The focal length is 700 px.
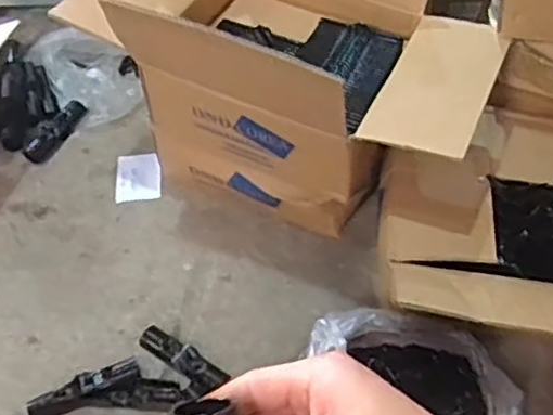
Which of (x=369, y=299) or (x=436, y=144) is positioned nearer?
(x=436, y=144)

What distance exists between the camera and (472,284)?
2.602 ft

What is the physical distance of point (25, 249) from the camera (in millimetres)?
1077

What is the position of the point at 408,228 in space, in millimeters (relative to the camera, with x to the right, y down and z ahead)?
(168, 26, 881)

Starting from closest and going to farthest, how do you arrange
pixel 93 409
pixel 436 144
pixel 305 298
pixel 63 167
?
pixel 436 144, pixel 93 409, pixel 305 298, pixel 63 167

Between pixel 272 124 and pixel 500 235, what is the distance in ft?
1.077

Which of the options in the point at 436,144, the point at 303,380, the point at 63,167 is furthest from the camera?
the point at 63,167

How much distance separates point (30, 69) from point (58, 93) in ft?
0.195

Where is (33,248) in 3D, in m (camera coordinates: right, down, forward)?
(-0.343, 0.055, 1.079)

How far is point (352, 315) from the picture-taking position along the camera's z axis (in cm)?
85.1

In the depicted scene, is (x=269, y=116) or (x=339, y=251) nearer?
(x=269, y=116)

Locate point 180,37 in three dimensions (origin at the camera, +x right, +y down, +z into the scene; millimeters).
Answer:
(-109, -197, 817)

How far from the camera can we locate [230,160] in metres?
1.003

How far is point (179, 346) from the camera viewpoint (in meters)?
0.959

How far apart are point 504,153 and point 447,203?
13.6 cm

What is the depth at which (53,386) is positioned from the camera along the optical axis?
929mm

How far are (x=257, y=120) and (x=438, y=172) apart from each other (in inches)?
10.52

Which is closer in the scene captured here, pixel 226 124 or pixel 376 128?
pixel 376 128

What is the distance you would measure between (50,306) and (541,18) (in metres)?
0.765

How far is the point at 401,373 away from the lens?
2.851ft

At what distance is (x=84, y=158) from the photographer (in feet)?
3.903

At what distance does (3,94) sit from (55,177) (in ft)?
0.580

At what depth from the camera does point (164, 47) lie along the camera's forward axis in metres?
0.841
